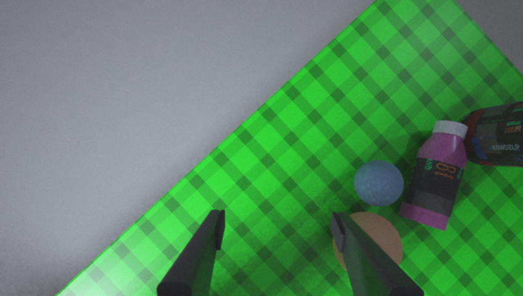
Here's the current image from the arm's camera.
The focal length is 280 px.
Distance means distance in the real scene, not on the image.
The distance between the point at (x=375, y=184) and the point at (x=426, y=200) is 5.8 cm.
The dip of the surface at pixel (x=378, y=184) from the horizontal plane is 24°.
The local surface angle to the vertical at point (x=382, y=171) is 53°.
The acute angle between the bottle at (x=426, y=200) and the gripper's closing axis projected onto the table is 73°.
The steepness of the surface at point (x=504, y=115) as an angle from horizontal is 90°.
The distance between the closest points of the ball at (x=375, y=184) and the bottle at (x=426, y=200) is 1.1 cm.
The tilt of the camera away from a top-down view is 3°.
